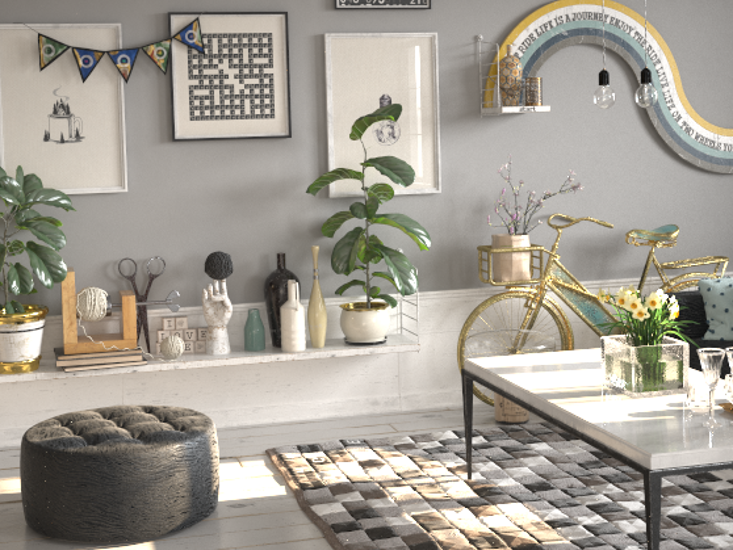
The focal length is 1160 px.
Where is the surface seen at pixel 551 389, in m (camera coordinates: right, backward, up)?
(0.64, -4.07, -0.39)

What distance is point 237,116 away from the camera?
5518 mm

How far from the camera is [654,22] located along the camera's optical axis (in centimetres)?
609

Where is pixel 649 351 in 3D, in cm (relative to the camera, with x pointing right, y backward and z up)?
(93, -389, -25)

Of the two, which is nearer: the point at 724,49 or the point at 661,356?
the point at 661,356

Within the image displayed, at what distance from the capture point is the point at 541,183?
19.7 feet

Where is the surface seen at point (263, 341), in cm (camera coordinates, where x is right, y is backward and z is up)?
(-49, -552, -31)

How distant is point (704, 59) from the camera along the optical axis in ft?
20.3

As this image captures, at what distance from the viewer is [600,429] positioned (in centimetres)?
355

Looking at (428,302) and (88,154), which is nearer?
(88,154)

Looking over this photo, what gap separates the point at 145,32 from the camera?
212 inches

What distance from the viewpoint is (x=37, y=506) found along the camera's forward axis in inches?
163

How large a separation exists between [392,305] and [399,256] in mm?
234

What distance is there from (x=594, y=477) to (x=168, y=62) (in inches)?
105

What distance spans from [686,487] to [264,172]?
2401mm

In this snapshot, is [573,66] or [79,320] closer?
[79,320]

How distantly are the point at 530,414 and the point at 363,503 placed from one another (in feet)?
5.29

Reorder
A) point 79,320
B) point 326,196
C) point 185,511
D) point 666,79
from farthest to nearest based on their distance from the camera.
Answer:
point 666,79, point 326,196, point 79,320, point 185,511

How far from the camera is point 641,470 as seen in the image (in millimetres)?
3294

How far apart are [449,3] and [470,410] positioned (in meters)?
2.21

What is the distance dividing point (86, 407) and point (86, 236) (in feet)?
2.66

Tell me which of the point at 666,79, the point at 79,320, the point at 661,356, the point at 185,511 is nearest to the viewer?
the point at 661,356

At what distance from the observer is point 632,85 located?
20.0 ft
